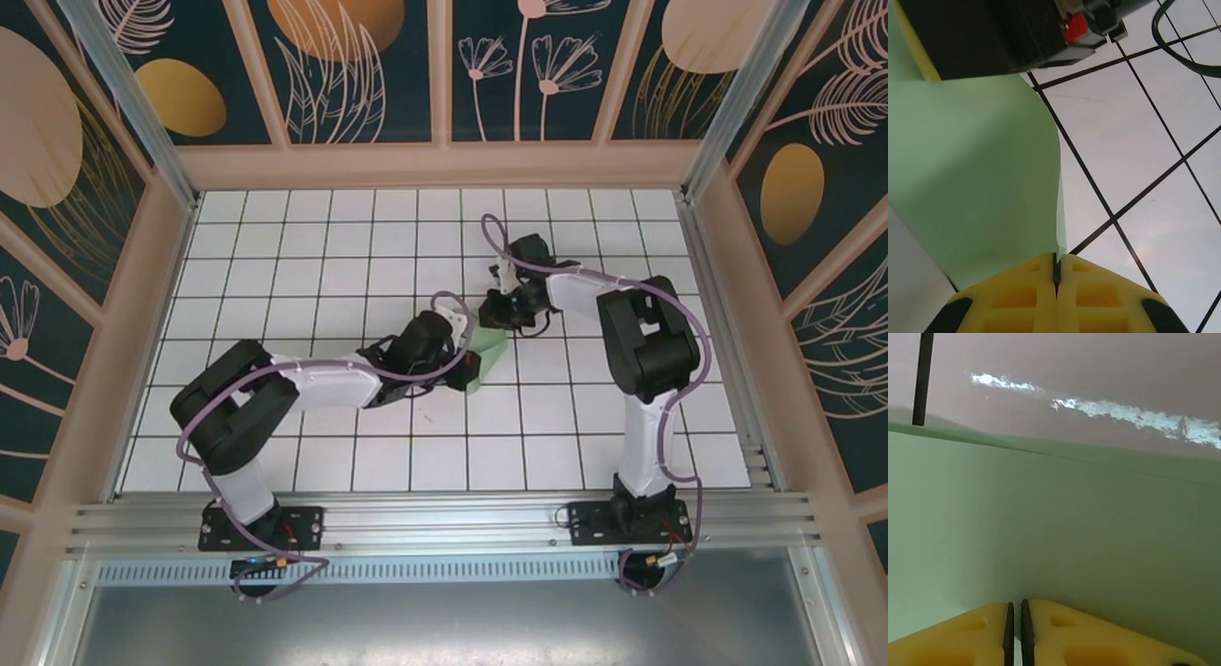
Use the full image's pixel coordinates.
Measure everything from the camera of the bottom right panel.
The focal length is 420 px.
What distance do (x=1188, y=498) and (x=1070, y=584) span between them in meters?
0.031

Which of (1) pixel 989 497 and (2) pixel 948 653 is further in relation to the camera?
(1) pixel 989 497

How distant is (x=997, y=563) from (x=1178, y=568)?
0.131 ft

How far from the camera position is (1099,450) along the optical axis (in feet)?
0.262

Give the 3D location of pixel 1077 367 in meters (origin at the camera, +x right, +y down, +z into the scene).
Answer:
(0.004, -0.025, 0.078)

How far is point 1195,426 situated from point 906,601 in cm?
8.7

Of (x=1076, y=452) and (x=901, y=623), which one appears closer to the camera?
(x=1076, y=452)

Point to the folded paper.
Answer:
[1062, 529]

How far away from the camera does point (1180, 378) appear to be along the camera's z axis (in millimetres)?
71

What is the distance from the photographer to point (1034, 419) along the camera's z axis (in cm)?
8.4

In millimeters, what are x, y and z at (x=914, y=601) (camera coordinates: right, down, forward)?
(-38, 28, 112)

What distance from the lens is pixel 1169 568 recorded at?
0.080m

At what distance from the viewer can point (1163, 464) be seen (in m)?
0.075

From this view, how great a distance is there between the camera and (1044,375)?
81 millimetres

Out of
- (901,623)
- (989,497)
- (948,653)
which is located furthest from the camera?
(901,623)

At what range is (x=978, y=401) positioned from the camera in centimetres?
8.9

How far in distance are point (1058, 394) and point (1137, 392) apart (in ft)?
0.050

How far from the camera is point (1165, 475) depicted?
7.6 cm
